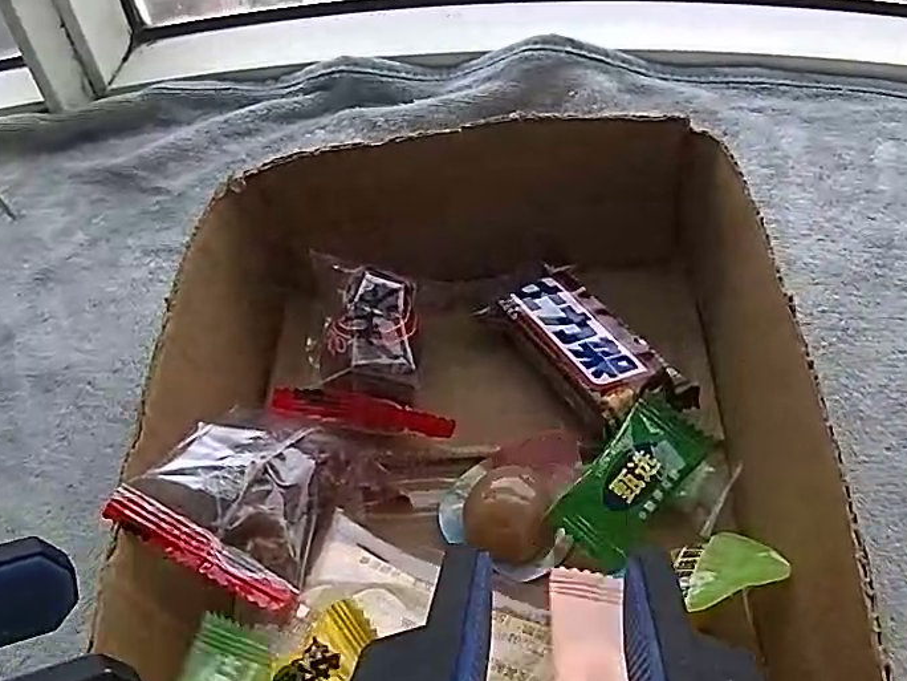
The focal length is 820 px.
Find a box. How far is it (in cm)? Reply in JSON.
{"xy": [650, 207], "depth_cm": 28.5}
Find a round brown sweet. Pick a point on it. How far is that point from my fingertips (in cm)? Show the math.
Where the fingertips would meet: pixel (555, 591), depth: about 12.9 cm
Round brown sweet: pixel (511, 507), depth: about 23.3 cm
Forward = object depth - fingertip depth = 23.3 - 12.9 = 10.4 cm
Right of the fingertips: about -1.2 cm
Down from the fingertips: about 0.4 cm
Straight-line distance = sqrt(forward^2 + right^2 + down^2) = sqrt(10.4^2 + (-1.2)^2 + 0.4^2) = 10.5 cm
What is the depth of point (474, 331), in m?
0.289
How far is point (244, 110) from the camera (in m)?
0.390
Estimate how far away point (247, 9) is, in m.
0.421
